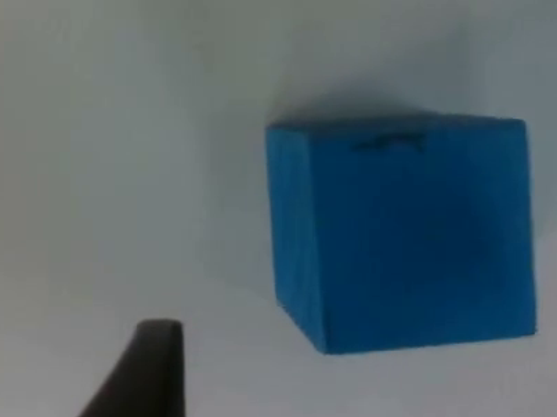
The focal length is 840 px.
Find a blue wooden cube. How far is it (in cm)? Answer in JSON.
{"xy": [400, 231], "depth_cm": 18.6}
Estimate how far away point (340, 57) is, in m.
0.232
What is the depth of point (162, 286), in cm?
22.8
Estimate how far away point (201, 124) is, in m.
0.228
